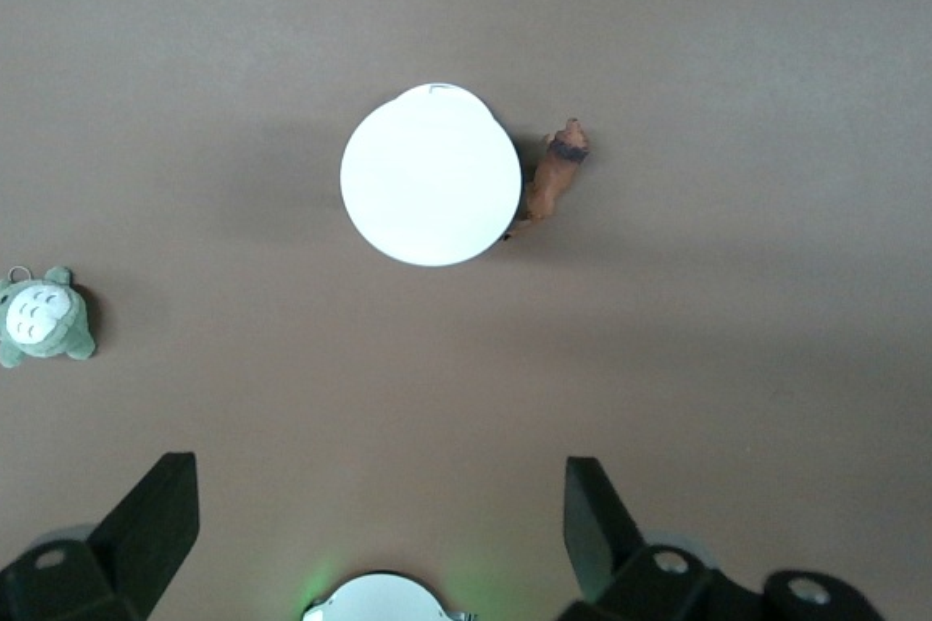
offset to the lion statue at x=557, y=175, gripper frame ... Right by 13.1 cm, then up by 10.0 cm, then forward by 40.3 cm.
